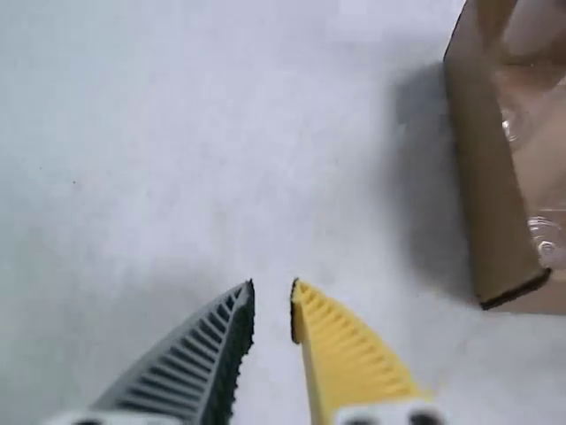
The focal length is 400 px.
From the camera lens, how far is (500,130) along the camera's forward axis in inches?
6.55

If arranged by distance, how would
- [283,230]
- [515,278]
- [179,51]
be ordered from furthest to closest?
[179,51] > [283,230] > [515,278]

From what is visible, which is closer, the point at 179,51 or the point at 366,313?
the point at 366,313

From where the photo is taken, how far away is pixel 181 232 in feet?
0.684

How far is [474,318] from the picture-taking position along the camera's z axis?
7.18 inches

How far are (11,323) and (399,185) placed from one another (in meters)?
0.207

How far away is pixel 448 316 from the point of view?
0.601 feet

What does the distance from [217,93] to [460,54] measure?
0.143 meters

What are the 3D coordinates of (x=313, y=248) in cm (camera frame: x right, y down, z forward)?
(1.5, 1.7, 20.2)

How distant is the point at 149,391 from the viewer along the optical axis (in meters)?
0.083

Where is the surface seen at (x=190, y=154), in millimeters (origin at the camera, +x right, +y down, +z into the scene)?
(-55, -35, 233)

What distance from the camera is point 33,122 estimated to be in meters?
0.250

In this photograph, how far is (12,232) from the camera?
0.214m

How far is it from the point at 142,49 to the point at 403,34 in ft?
0.587

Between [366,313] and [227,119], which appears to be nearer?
[366,313]

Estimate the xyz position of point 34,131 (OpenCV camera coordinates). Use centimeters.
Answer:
(-15.4, -5.1, 24.7)

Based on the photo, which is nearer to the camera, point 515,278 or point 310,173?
point 515,278

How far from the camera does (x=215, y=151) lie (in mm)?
234

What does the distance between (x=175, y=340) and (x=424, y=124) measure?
19.5cm

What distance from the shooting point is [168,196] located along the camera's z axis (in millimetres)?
220

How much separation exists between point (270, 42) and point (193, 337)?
228 mm

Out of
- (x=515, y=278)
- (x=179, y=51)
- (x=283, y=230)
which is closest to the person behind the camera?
(x=515, y=278)

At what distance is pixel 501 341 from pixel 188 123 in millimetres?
203
